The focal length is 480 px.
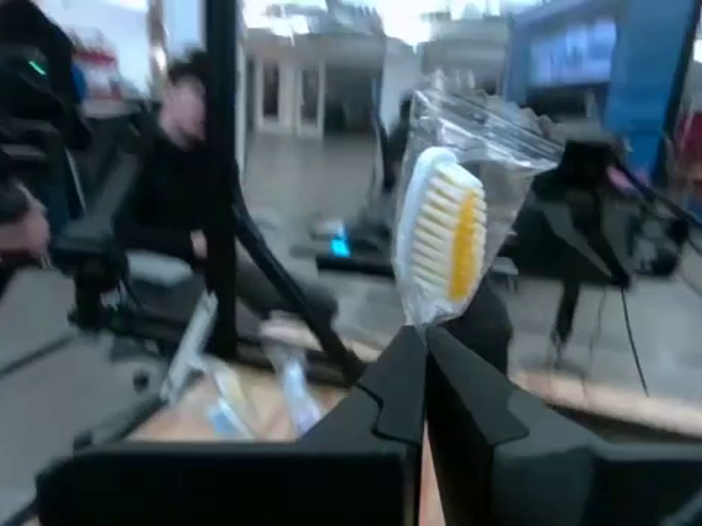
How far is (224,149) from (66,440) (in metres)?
1.438

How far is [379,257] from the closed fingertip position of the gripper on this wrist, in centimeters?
93.5

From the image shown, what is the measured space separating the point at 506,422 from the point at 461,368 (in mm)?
19

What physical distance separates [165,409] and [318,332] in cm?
21.5

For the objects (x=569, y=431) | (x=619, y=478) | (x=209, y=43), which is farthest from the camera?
(x=209, y=43)

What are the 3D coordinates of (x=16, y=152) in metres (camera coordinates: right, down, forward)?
(-0.363, -0.120, 0.534)

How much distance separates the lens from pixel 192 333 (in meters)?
0.667

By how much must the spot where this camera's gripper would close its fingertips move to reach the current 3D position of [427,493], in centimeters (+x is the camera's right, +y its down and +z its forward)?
(6.7, 23.1, 39.9)

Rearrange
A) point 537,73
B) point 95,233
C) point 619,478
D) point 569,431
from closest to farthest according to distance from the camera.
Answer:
1. point 619,478
2. point 569,431
3. point 95,233
4. point 537,73

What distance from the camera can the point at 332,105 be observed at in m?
4.225

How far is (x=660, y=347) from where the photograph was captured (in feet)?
9.116

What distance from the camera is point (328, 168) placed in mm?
4227

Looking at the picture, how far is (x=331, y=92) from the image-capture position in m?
4.203

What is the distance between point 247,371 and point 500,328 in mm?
371

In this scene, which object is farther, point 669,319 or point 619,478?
point 669,319

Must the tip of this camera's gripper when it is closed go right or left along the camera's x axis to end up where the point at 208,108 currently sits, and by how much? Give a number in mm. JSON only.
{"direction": "left", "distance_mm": 194}

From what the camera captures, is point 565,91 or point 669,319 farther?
point 669,319

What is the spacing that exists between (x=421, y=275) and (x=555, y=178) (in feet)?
0.960

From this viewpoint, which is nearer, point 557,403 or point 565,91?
point 557,403

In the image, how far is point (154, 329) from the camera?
77.6 cm

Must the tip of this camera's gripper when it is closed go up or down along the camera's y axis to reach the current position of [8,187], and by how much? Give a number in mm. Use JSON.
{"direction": "up", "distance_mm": 99}

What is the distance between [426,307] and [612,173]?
30.8 centimetres

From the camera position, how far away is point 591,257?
318mm

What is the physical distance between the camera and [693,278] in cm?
411.8

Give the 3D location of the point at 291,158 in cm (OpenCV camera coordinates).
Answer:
(-51.3, -92.0, 421.2)

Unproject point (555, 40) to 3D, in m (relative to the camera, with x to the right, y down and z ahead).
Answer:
(0.456, -0.497, 1.027)

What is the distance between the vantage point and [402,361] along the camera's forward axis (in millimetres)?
84
